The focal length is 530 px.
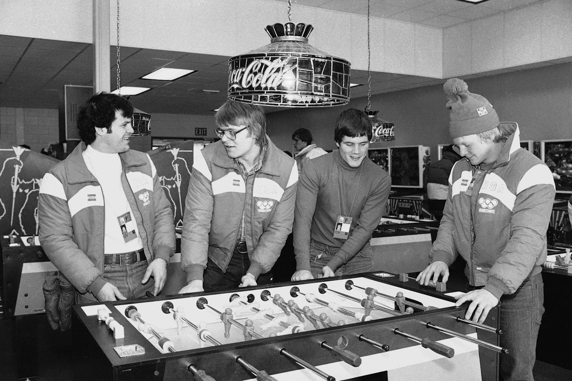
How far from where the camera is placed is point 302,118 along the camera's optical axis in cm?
1218

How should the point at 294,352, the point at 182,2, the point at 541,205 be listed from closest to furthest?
the point at 294,352, the point at 541,205, the point at 182,2

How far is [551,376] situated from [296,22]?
4.90 m

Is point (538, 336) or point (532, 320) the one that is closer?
point (532, 320)

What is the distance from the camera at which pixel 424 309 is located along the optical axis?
6.72ft

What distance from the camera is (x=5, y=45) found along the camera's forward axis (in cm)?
585

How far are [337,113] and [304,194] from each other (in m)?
7.92

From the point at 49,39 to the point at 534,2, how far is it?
574cm

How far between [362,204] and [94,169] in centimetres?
153

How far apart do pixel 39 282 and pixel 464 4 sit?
5813 mm

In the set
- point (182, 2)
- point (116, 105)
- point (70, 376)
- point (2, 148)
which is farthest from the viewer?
point (182, 2)

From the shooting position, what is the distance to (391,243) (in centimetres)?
463

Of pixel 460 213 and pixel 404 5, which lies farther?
pixel 404 5

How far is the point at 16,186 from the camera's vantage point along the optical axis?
16.2 ft

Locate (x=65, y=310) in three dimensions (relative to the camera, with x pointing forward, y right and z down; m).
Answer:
(2.69, -1.12, 0.61)

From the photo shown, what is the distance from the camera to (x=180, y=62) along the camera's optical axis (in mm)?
6820

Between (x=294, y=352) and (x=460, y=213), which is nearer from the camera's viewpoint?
(x=294, y=352)

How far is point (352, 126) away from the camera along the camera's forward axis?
296 centimetres

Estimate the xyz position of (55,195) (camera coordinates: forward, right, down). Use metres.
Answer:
(2.53, -1.11, 0.02)

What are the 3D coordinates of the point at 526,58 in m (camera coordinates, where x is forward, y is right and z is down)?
(6.85, 3.13, -1.72)

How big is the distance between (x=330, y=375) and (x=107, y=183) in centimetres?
161

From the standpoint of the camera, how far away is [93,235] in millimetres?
2535

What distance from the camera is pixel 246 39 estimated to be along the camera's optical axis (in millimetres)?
6473
